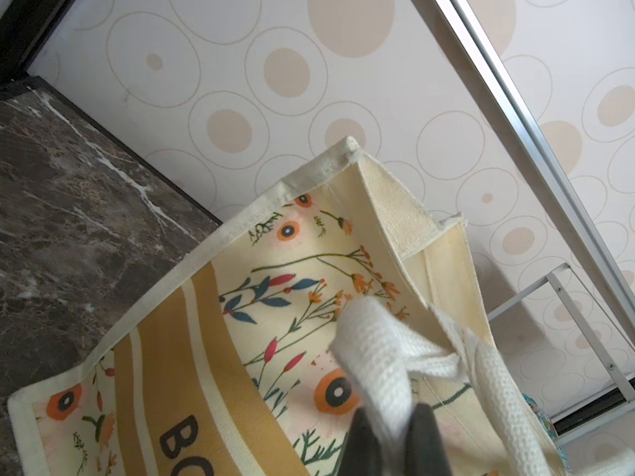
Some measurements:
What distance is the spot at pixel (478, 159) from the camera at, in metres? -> Approximately 0.525 metres
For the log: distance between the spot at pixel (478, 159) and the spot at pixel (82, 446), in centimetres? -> Approximately 52.4 centimetres
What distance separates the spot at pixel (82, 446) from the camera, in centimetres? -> Approximately 28.3 centimetres
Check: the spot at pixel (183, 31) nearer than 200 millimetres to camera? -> No
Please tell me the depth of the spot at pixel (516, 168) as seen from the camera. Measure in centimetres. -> Approximately 52.7 centimetres
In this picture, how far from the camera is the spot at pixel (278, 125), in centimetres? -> Approximately 52.2 centimetres
